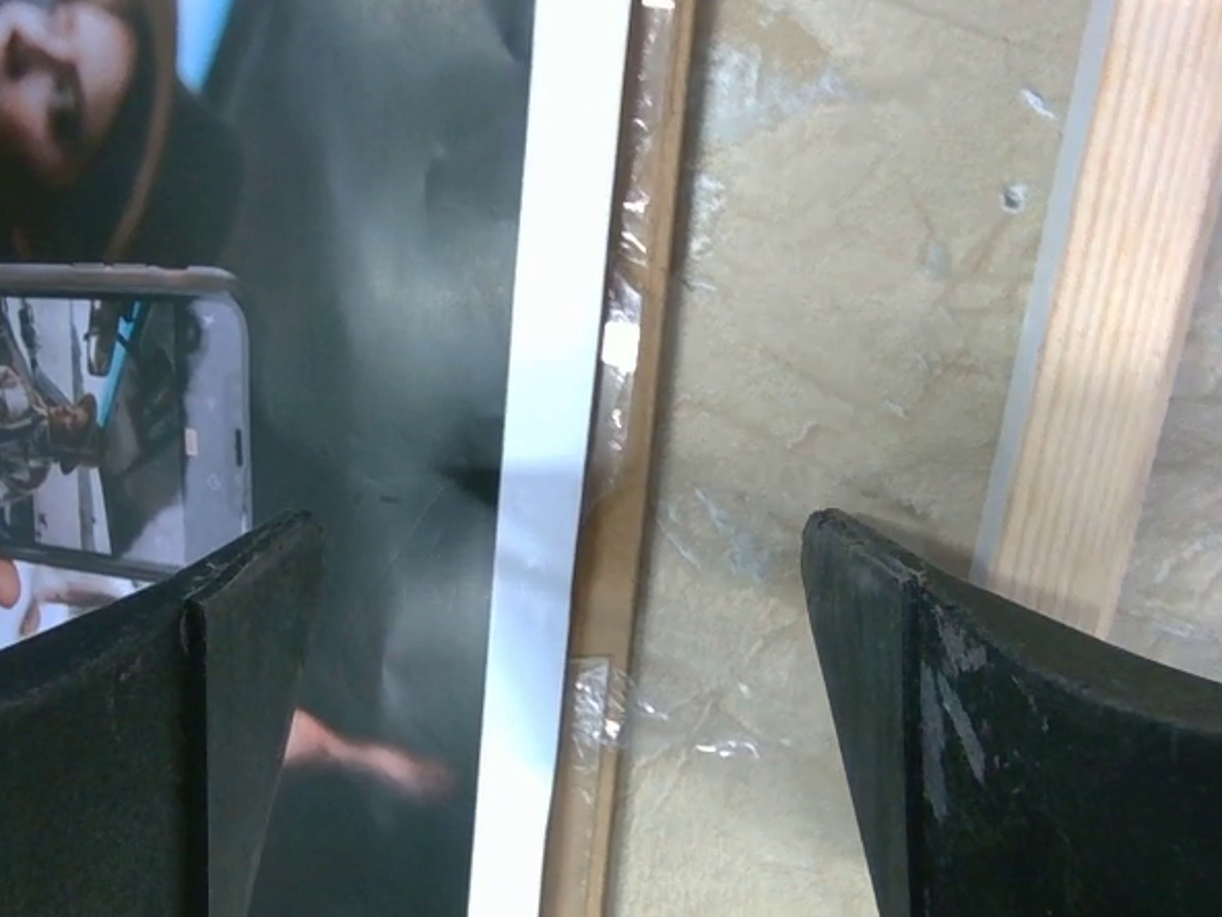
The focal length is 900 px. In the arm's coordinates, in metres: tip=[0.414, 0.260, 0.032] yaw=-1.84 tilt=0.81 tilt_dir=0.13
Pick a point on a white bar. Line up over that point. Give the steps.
White bar: pixel (601, 9)
Spot straight below the gripper: (596, 506)
Offset right in the image ≈ 0.004 m
Offset up in the image ≈ 0.084 m
Image right, in the arm's axes = (cos(yaw), sin(yaw)) = (cos(-1.84), sin(-1.84)) = (-0.266, -0.964)
Image up, in the arm's axes = (-sin(yaw), cos(yaw)) = (0.964, -0.266)
Move = offset right · image right + offset up · image up = 0.004 · (-0.266, -0.964) + 0.084 · (0.964, -0.266) = (0.080, -0.026) m
New position = tip + move = (0.414, 0.260) + (0.080, -0.026) = (0.494, 0.234) m
Distance to move = √(0.080² + (-0.026)²) = 0.084 m
Lined up to begin with (within 0.02 m)? 0.084 ≥ 0.02, so no
